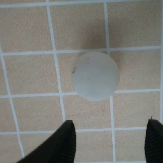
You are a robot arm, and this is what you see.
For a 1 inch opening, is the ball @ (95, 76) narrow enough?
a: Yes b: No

b: No

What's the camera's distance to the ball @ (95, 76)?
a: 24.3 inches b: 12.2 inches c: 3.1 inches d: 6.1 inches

d: 6.1 inches

